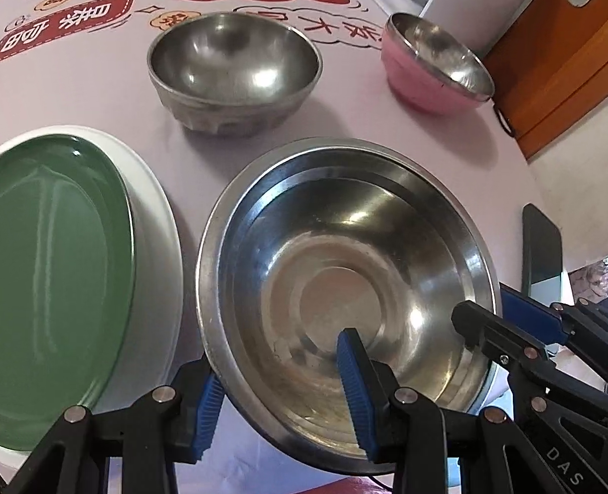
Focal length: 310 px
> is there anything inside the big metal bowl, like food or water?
no, it looks empty
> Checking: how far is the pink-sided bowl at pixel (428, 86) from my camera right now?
8.6 inches.
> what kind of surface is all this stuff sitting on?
it's a table with a pale pinkish covering that has red printing on it.
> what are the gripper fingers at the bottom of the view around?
they're on either side of the rim of the large metal bowl.
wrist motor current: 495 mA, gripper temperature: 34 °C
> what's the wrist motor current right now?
495 mA
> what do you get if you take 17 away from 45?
28
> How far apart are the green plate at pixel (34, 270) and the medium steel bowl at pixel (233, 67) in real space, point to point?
7.1 inches.
